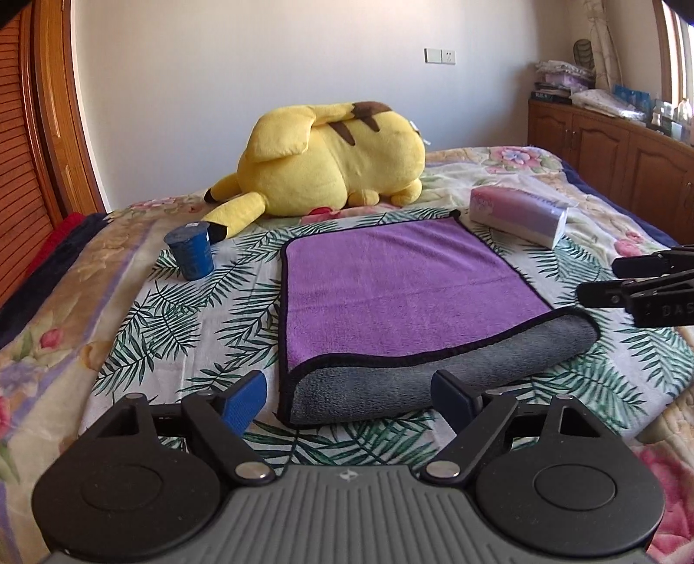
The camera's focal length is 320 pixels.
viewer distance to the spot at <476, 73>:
132.9 centimetres
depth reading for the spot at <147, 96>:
114.2 centimetres
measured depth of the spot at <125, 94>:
109.3 centimetres
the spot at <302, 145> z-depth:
53.5 centimetres
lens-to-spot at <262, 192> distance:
55.8 centimetres
